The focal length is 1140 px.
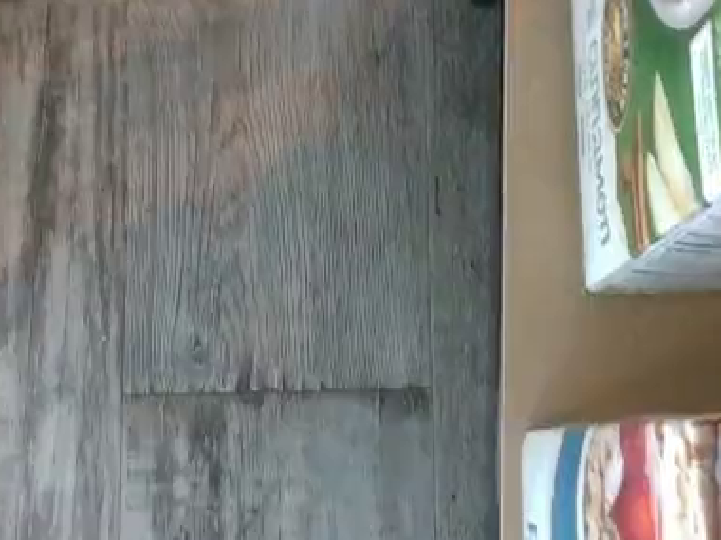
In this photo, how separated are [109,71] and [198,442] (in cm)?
16.9

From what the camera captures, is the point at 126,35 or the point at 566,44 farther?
the point at 126,35

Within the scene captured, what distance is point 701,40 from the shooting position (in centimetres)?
25.4

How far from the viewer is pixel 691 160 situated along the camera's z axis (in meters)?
0.265

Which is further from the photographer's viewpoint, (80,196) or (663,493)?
(80,196)

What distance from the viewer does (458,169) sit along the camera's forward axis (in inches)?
19.70

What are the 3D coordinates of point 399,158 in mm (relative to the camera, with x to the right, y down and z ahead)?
(17, -49, 503)

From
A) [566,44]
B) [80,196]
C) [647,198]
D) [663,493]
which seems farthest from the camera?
[80,196]

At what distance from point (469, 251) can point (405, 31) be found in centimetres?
10.2

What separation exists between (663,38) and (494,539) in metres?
0.254

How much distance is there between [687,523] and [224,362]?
30.5 centimetres

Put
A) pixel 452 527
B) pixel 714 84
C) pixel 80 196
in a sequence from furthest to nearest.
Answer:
pixel 80 196 > pixel 452 527 > pixel 714 84

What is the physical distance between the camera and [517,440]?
0.402 m

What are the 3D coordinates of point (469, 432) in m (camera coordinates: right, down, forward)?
(0.046, 0.069, 0.481)

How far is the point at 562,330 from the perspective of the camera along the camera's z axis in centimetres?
40.7

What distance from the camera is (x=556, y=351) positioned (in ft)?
1.332

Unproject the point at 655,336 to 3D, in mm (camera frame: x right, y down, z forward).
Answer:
(106, 24, 404)

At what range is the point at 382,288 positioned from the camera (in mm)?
493

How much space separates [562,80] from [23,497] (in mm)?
280

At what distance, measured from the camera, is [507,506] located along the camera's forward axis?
399mm

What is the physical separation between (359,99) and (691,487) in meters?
0.329

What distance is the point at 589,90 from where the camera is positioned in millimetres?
379

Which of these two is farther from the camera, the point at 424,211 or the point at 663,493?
the point at 424,211
